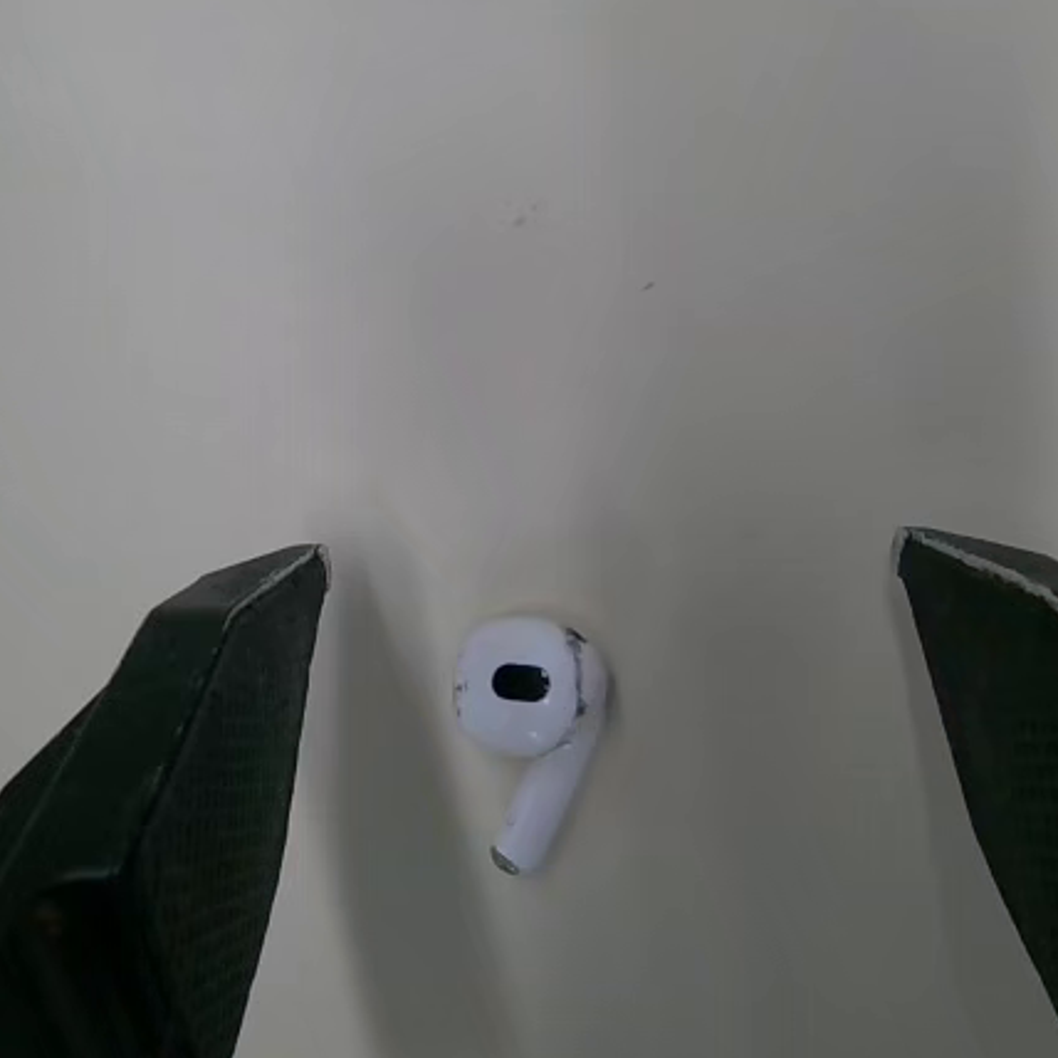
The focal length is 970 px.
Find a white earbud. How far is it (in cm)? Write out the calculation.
Position in the image: (527, 681)
Edge pixels: (531, 619), (531, 871)
Size in pixels = 871 - 619 = 252 px
Physical size ~ 2.8 cm
Distance = focal length * physical size / size in pixels = 970 * 2.8 / 252 = 10.8 cm
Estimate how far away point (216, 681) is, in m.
0.071
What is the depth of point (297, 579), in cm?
9.1
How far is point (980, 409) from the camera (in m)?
0.103
